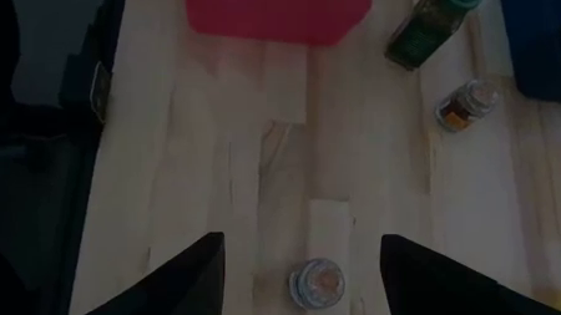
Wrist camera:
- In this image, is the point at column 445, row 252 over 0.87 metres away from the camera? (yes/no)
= no
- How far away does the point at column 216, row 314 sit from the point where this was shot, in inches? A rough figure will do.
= 4
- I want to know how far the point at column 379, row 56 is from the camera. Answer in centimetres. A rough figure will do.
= 48
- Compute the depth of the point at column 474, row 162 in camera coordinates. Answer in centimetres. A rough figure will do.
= 46
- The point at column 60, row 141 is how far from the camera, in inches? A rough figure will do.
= 14
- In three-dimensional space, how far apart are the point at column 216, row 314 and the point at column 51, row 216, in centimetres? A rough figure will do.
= 30
